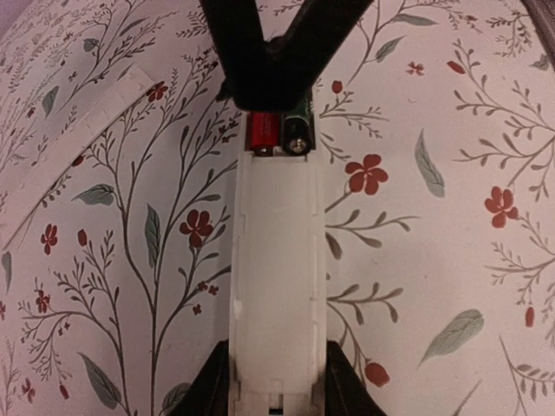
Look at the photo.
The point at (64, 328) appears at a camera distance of 0.114 m.
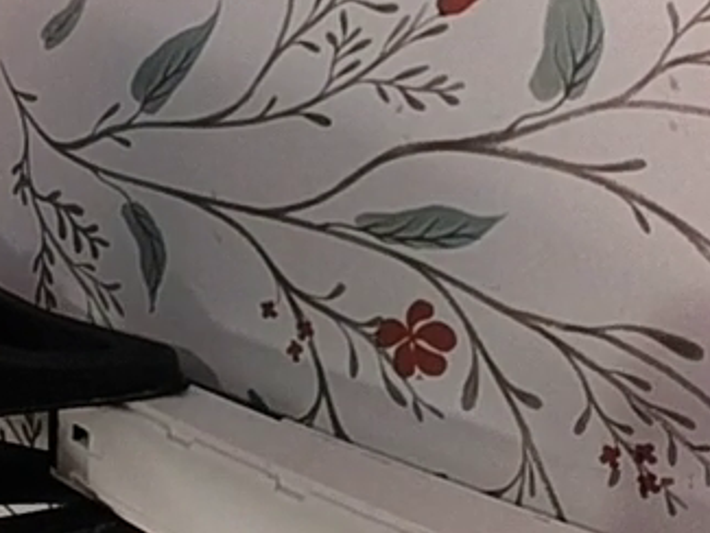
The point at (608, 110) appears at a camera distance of 0.124 m.
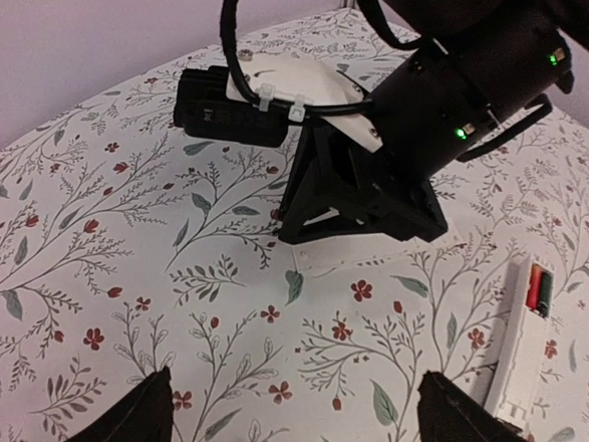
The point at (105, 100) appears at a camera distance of 0.390 m.
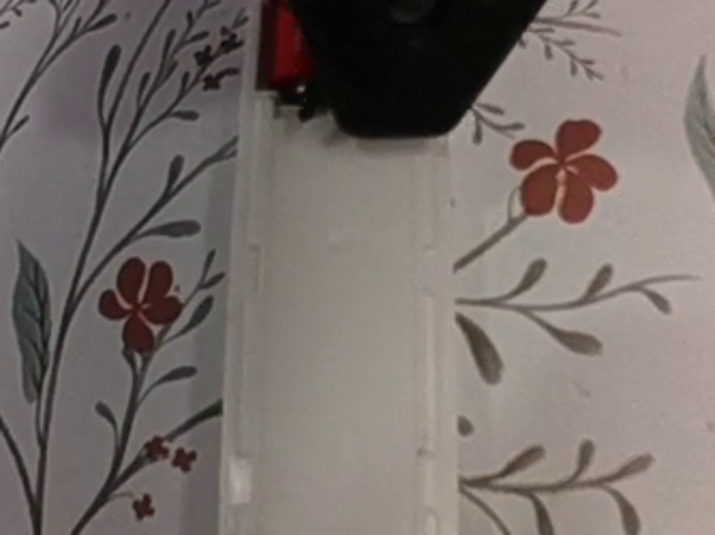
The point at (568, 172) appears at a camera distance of 0.116 m.
